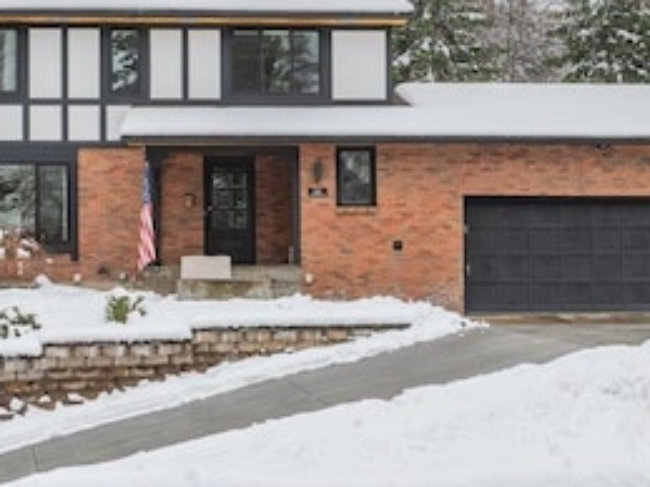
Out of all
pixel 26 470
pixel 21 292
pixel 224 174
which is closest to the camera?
pixel 26 470

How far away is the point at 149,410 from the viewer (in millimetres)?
9394

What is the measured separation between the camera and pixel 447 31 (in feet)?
78.5

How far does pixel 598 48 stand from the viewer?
23789 mm

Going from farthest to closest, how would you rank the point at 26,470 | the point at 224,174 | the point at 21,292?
1. the point at 224,174
2. the point at 21,292
3. the point at 26,470

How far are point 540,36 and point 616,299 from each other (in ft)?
57.7

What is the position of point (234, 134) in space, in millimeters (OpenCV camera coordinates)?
(-1378, -1659, 14455)

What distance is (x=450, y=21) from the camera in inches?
939

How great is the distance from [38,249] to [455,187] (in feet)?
22.8

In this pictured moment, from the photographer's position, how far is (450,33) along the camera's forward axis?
23906mm

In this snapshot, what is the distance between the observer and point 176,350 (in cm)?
1056

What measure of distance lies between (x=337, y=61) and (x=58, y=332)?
826 cm

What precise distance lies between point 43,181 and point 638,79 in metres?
14.9

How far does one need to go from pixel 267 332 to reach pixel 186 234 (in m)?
6.29

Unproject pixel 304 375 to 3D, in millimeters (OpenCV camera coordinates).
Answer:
(-214, 1369, 9964)

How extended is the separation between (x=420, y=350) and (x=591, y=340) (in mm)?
2246

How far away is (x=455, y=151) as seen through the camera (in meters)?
15.1

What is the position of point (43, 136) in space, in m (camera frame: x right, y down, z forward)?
(-4.82, -1.83, 16.27)

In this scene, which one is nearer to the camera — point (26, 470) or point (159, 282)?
point (26, 470)

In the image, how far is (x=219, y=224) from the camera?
56.0ft

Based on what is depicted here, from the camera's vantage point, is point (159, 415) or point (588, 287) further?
point (588, 287)

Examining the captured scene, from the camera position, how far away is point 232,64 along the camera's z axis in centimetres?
1663
